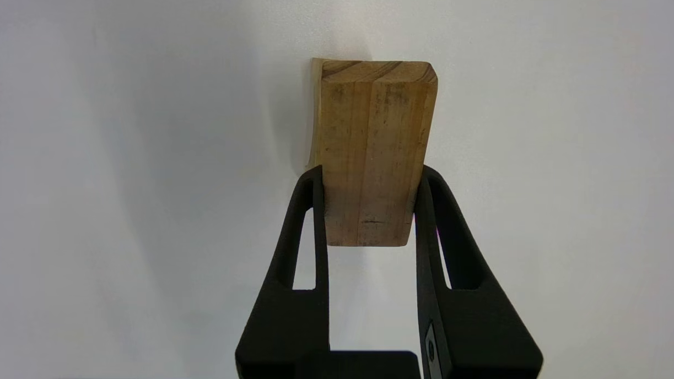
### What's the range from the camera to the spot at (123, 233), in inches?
7 inches.

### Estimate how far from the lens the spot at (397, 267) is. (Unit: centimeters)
22 centimeters.

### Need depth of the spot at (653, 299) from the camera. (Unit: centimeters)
29 centimeters.

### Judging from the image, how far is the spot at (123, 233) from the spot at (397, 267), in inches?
6 inches.

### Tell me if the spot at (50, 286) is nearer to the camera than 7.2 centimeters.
Nope.

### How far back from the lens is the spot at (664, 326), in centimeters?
31 centimeters.

